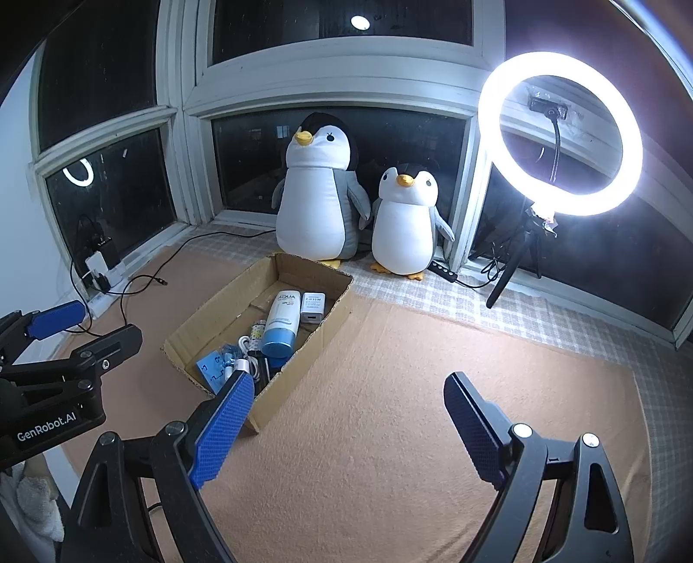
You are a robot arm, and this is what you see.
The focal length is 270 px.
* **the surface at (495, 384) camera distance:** 0.33 meters.
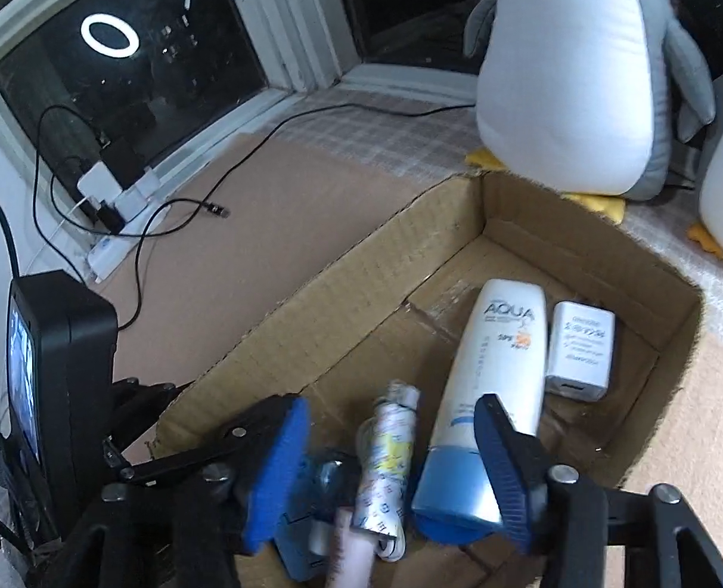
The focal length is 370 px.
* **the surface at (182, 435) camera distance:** 0.18 meters.
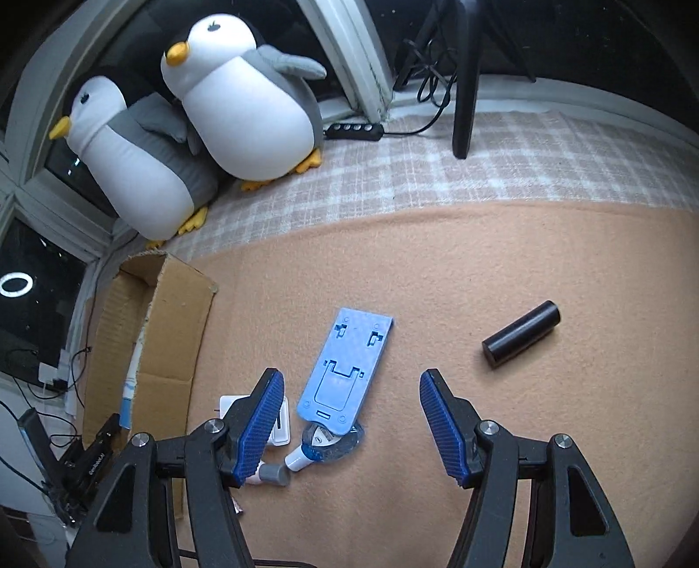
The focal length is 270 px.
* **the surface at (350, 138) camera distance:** 0.26 meters.
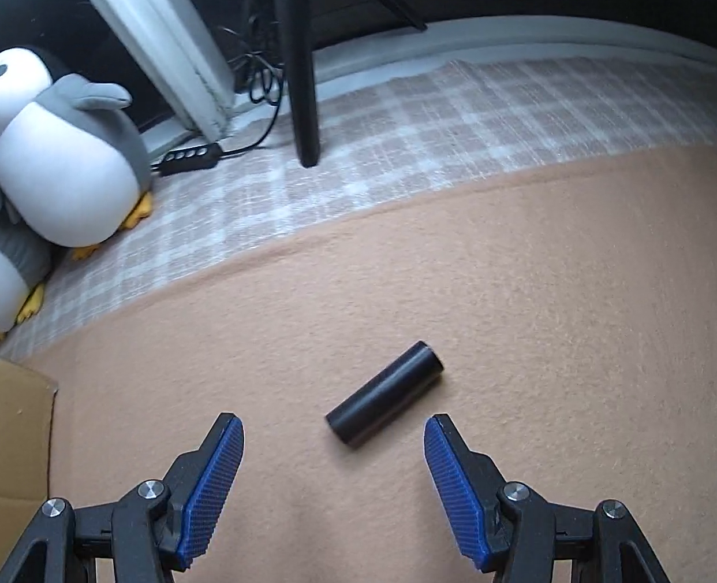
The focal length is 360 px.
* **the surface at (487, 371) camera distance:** 0.15 meters.
